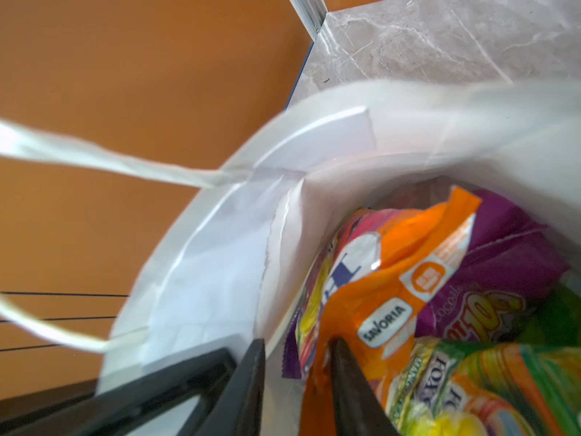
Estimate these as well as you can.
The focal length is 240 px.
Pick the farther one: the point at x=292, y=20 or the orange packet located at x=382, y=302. point at x=292, y=20
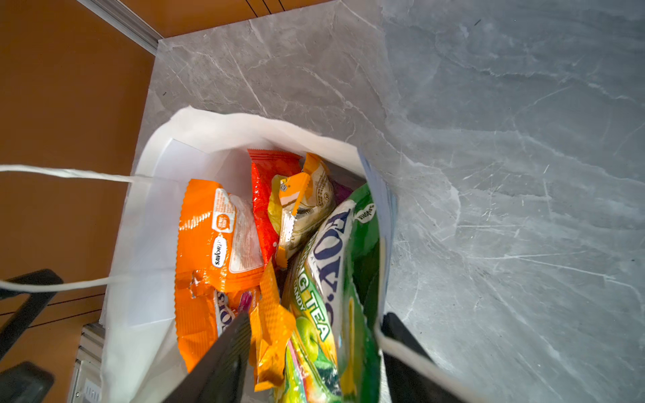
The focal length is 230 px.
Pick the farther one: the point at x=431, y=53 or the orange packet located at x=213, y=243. point at x=431, y=53
